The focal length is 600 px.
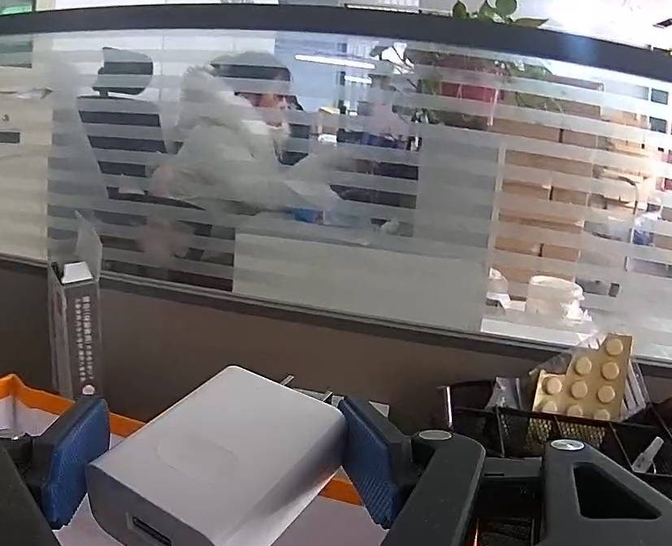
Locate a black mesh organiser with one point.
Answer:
(585,431)

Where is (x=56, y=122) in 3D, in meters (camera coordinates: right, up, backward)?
(-0.225, 0.125, -0.447)

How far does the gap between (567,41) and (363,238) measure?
20.3cm

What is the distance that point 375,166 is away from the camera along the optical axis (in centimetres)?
41.8

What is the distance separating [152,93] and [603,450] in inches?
16.48

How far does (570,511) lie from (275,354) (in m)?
0.39

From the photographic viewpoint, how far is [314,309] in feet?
1.47

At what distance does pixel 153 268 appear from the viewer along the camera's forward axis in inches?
18.22

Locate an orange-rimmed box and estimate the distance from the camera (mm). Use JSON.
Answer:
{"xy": [14, 406], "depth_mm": 339}

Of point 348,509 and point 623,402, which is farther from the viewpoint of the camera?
point 623,402

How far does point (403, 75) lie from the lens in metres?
0.40

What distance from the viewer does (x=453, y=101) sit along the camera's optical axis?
39.9cm

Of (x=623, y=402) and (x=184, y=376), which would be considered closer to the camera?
(x=623, y=402)

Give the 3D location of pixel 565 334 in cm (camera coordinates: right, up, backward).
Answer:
(17.1, -4.4, -42.3)

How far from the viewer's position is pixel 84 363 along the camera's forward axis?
0.41 metres

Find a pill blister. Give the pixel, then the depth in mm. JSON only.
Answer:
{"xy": [582, 381], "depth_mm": 409}

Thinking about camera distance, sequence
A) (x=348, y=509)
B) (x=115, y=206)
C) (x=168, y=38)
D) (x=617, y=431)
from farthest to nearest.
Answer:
1. (x=115, y=206)
2. (x=168, y=38)
3. (x=617, y=431)
4. (x=348, y=509)

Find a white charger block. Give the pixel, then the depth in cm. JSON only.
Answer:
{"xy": [216, 486], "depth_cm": 10.5}

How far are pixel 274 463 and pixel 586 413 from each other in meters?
0.36

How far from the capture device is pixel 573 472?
0.08 m

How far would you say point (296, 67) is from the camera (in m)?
0.41
